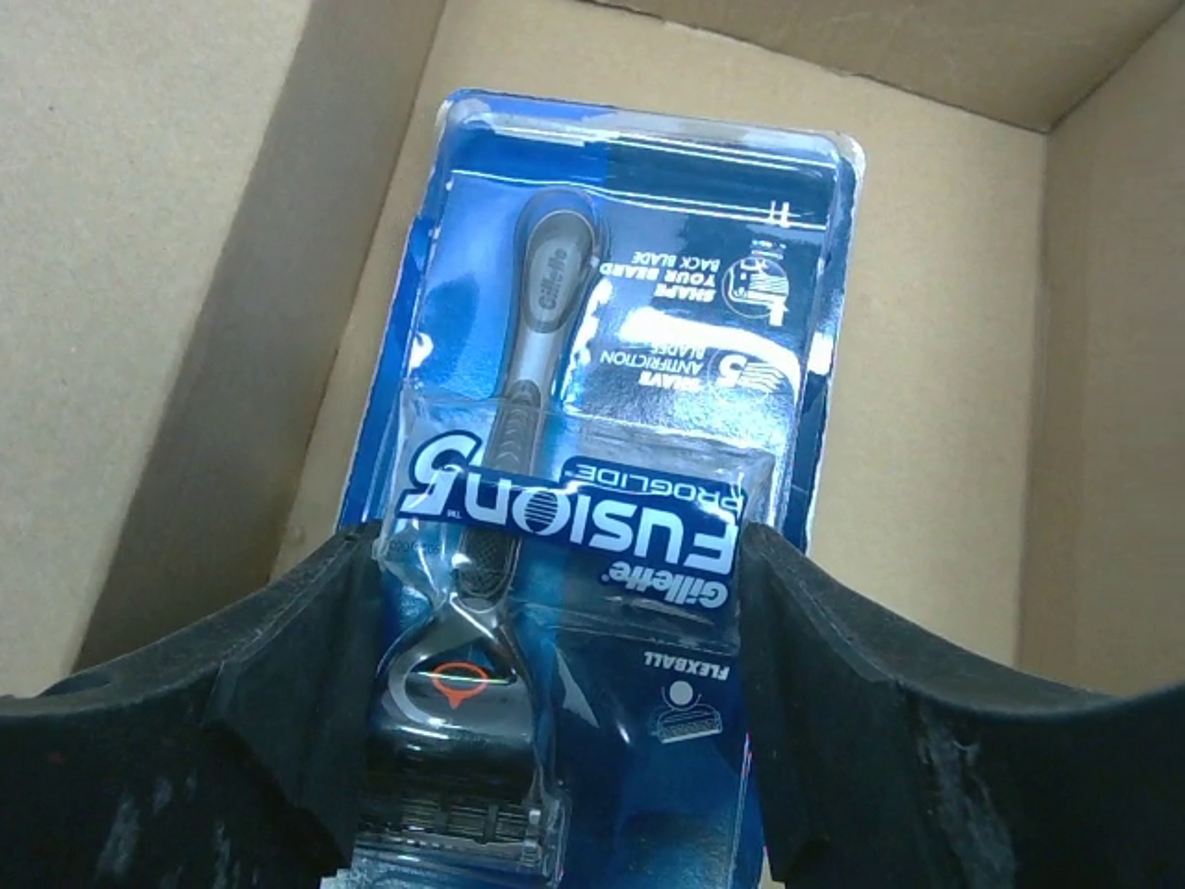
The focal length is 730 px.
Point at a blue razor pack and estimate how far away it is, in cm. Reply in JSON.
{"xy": [602, 378], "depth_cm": 14.8}
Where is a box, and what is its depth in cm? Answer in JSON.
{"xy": [204, 232], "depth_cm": 11.2}
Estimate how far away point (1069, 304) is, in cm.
19.3
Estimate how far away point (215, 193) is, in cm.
11.3
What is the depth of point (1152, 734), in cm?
3.2
